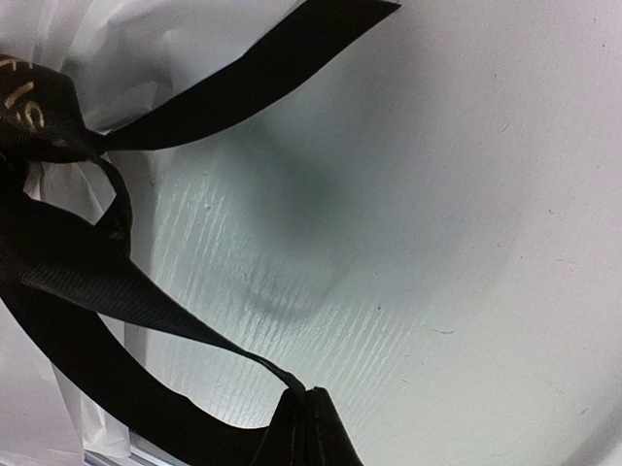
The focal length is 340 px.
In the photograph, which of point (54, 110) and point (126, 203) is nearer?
point (54, 110)

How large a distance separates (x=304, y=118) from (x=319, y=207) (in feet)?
0.114

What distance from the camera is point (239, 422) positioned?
0.166 metres

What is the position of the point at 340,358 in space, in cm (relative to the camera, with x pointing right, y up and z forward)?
(1.7, -5.8, 14.8)

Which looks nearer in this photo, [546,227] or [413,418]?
[546,227]

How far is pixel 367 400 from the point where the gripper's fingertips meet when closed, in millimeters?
76

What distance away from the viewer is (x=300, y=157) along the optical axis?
0.412ft

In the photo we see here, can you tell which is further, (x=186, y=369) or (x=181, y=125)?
(x=186, y=369)

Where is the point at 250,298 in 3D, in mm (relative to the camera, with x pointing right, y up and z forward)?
(-23, -28, 143)

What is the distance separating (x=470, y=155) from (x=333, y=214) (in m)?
0.060

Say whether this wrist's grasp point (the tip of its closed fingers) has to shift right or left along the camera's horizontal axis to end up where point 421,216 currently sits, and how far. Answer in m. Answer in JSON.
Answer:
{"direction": "right", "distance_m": 0.044}

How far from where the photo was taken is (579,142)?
0.112 metres

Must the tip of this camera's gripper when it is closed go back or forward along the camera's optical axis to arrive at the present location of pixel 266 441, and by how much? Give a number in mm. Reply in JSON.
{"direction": "back", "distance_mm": 28}

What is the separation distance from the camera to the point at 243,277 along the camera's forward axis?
14.1 centimetres

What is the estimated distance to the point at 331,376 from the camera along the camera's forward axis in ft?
0.496

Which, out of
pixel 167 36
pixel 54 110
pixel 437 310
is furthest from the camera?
pixel 437 310

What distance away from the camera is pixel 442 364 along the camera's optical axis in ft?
0.479

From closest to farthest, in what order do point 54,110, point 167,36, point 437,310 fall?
1. point 54,110
2. point 167,36
3. point 437,310

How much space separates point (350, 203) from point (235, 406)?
123 millimetres

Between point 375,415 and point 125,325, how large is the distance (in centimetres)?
14.0

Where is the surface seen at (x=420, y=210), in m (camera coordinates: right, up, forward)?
(0.046, 0.009, 0.127)

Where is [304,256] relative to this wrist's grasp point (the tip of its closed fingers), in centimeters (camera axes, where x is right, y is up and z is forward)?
(-0.2, 4.2, 4.2)

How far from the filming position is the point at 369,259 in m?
0.134

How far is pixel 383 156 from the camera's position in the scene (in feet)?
0.404

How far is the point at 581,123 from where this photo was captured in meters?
0.110

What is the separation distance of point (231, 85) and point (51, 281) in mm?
98

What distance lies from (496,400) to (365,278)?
0.112 m
